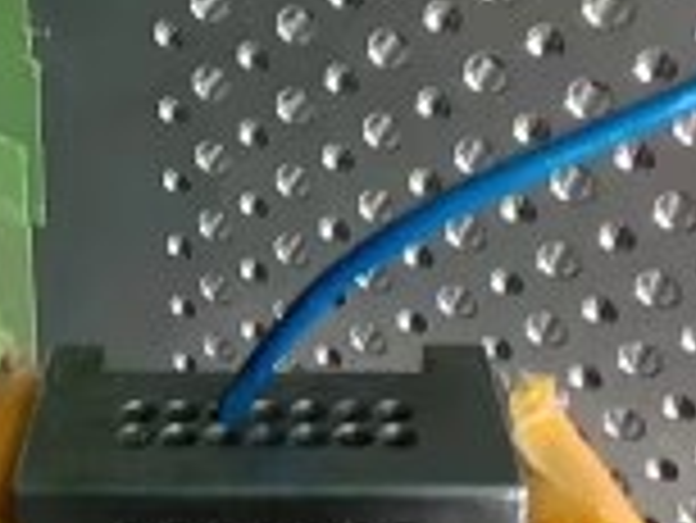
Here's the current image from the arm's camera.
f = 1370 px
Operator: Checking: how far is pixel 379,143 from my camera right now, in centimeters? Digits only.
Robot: 28.6
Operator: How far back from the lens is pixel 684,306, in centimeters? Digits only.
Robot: 28.3
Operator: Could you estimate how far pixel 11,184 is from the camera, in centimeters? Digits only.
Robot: 34.1
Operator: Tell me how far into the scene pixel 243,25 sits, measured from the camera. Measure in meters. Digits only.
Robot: 0.281
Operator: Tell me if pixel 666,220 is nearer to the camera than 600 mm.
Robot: yes
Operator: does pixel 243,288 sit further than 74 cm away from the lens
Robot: no
